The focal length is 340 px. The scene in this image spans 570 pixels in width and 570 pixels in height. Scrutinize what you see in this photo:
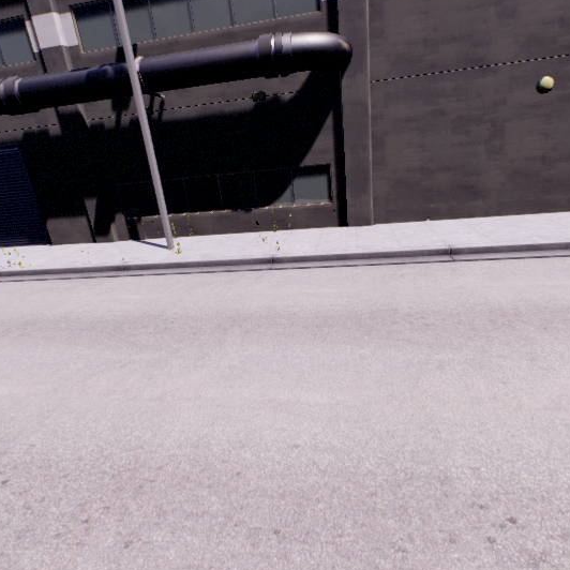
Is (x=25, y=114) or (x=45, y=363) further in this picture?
(x=25, y=114)

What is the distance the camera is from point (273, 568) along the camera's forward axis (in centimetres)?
273

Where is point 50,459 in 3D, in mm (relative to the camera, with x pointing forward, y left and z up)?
(4074, 2685, -2001)

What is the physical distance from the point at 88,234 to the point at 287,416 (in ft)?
48.8

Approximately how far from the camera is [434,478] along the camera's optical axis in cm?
327

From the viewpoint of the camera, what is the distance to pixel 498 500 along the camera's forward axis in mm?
2996

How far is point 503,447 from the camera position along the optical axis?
11.5 feet

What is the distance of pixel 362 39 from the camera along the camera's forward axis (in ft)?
35.9

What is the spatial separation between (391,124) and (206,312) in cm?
937

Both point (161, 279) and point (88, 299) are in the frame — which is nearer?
point (88, 299)

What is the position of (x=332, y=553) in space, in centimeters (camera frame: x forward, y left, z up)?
(277, -39, -213)

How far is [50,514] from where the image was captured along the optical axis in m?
3.40

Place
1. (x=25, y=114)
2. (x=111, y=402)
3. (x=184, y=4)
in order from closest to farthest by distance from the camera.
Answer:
1. (x=111, y=402)
2. (x=184, y=4)
3. (x=25, y=114)

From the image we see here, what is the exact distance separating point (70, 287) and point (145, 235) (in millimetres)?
5220

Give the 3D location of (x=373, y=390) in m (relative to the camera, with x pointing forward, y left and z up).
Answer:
(4.54, -1.18, -1.39)

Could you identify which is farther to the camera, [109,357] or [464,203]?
[464,203]

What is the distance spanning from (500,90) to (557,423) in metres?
11.5

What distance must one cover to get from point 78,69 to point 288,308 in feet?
38.7

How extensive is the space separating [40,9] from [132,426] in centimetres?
1574

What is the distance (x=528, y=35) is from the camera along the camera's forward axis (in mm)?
10313

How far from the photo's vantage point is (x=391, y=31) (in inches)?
429

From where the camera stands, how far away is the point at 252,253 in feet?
35.9

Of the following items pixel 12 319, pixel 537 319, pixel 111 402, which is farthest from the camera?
pixel 12 319
